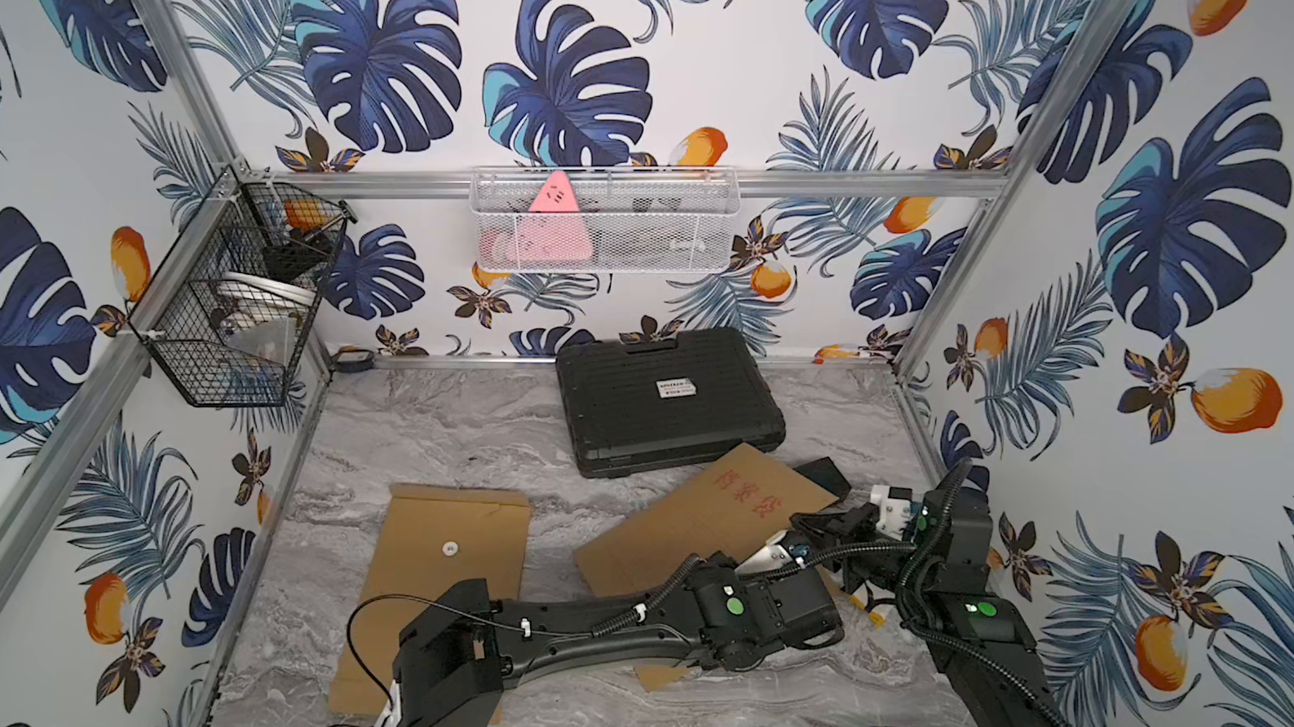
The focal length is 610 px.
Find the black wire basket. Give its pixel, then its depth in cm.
(271, 250), 99.2 cm
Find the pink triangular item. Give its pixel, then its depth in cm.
(554, 223), 93.8 cm
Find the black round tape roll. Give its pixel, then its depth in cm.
(348, 359), 123.8 cm
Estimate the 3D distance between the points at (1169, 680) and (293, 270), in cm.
125.8
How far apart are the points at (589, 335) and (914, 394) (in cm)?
67.7
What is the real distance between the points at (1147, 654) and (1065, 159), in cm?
66.3
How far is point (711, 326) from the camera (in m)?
1.22
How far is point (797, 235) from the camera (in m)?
1.05
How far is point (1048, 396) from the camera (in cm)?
88.1
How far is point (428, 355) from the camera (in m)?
1.28
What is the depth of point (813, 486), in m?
0.84
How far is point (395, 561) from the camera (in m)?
0.96
